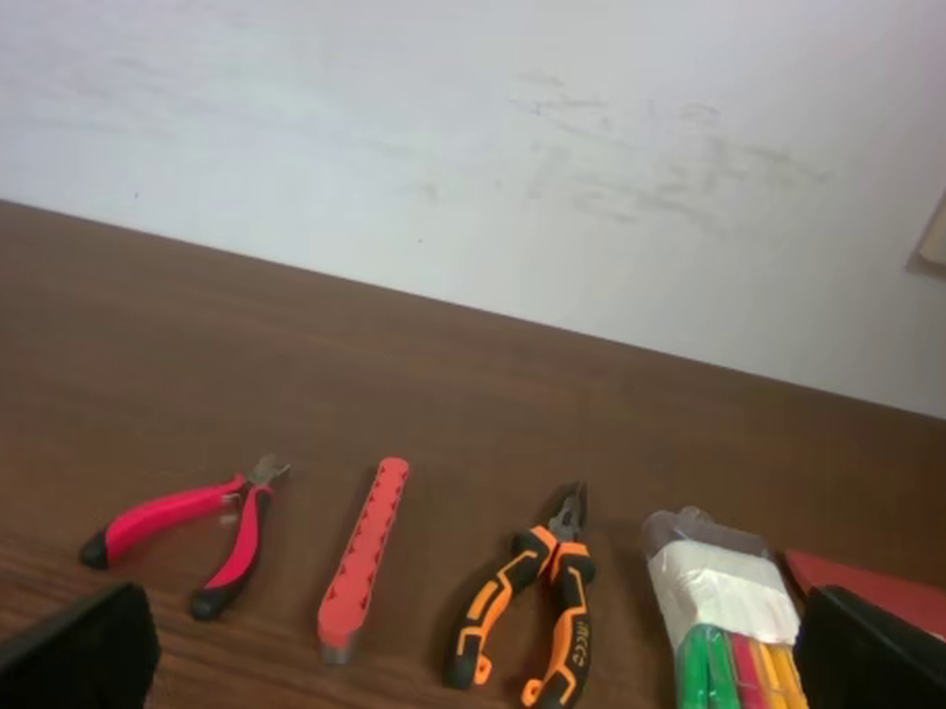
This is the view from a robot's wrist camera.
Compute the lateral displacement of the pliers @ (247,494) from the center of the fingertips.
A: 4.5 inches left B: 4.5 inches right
A
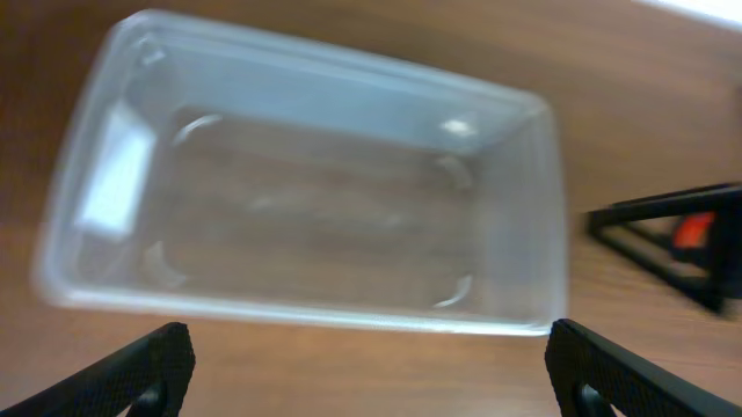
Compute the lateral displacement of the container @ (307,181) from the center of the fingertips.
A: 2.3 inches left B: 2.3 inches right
A
